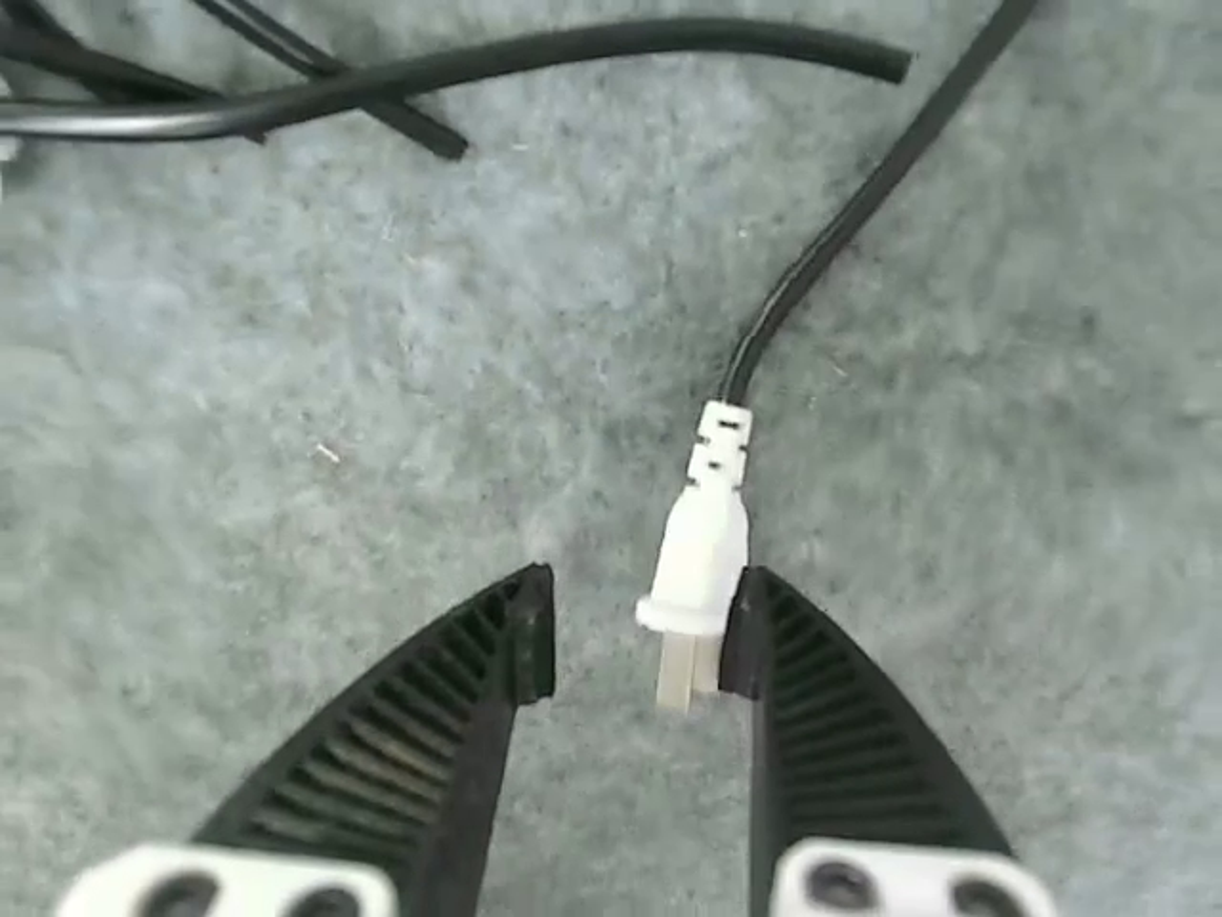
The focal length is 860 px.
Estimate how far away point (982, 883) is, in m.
0.074
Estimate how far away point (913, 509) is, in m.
0.159
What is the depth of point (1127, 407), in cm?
15.4
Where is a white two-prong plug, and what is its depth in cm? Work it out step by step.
Position in the image: (701, 558)
Endpoints: (660, 546), (746, 567)
Size in pixels = √((746 − 660)² + (567 − 546)²) = 89 px
True size ≈ 1.5 cm
Distance from the camera = focal length × true size ÷ size in pixels = 860 × 1.5 ÷ 89 = 14.5 cm
